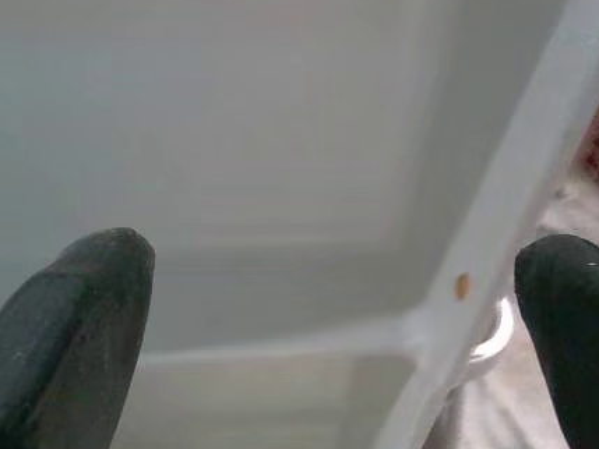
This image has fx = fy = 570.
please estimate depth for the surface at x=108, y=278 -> Approximately 77 millimeters.
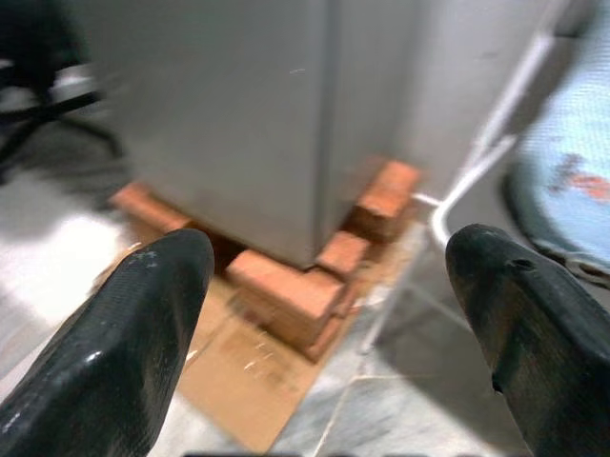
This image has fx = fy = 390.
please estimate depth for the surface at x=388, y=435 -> Approximately 729 millimeters.
